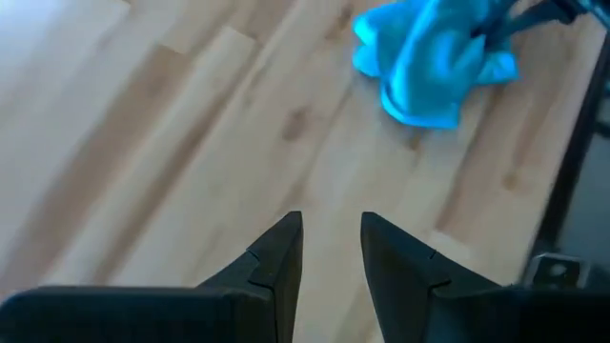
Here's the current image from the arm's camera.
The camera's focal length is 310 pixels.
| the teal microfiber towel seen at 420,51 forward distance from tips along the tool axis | 20.6 cm. |
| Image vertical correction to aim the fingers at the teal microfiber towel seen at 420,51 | Up. |
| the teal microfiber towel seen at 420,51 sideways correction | Right by 9.3 cm. |
